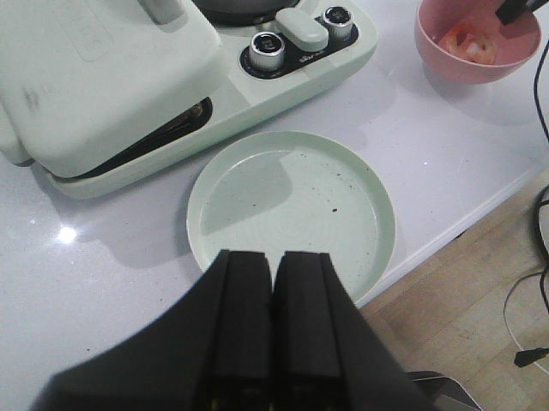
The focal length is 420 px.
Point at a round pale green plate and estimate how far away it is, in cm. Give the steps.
Location: (280, 192)
Edge pixels: (193, 188), (394, 230)
Apparent size = sqrt((394 - 193)^2 + (230 - 188)^2) = 205 px
Real size ≈ 18.4 cm
Distance from the camera = focal length * real size / apparent size = 420 * 18.4 / 205 = 37.7 cm
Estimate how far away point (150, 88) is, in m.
0.30
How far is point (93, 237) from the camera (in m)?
0.37
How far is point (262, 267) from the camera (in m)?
0.11
